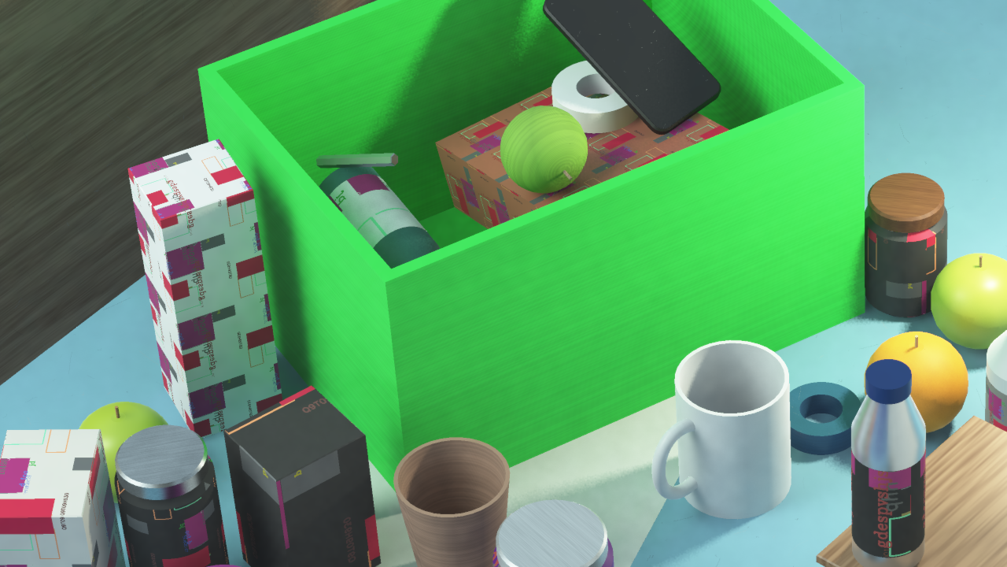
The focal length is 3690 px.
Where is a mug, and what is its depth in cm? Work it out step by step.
Pixel: (729, 431)
Endpoints: (721, 341), (721, 517)
Apparent size = 517 - 341 = 176 px
Physical size: about 12.8 cm
Depth = focal length * physical size / apparent size = 3690 * 12.8 / 176 = 268.4 cm
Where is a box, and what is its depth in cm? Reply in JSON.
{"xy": [206, 287], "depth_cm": 270.7}
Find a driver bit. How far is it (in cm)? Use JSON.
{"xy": [357, 161], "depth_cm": 280.8}
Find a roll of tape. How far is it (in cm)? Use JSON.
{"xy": [588, 109], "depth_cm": 281.0}
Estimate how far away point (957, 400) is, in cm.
271.0
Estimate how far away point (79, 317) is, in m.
3.21
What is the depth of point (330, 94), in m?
2.85
